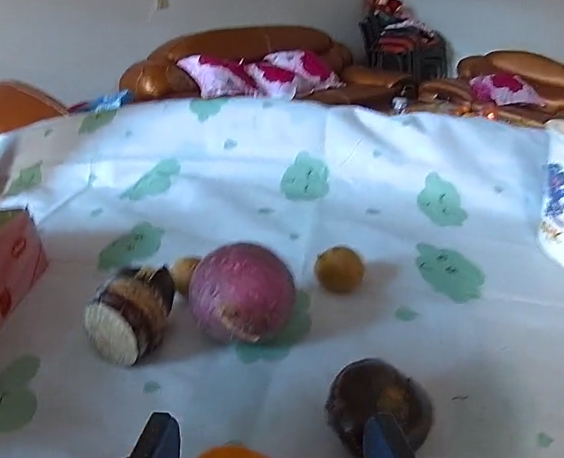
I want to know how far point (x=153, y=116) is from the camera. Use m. 0.456 metres
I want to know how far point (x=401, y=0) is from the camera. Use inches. 157.7 inches
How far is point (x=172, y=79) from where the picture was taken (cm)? 246.5 centimetres
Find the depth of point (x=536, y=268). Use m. 0.275 metres
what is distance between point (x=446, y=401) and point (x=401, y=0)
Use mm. 4707 millimetres
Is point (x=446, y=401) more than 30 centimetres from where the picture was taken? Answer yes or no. No
